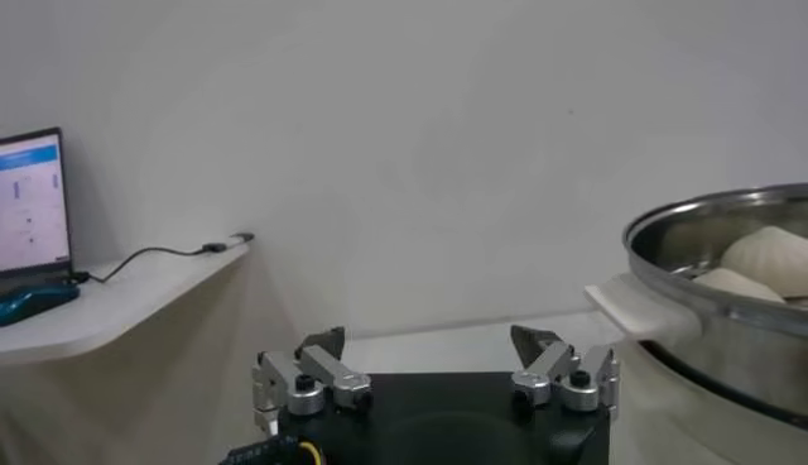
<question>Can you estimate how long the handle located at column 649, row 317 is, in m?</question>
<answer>0.075</answer>
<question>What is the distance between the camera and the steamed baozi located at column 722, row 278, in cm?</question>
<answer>31.2</answer>
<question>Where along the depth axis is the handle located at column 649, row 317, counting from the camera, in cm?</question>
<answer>28.1</answer>
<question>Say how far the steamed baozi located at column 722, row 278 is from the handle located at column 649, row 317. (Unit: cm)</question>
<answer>8.4</answer>
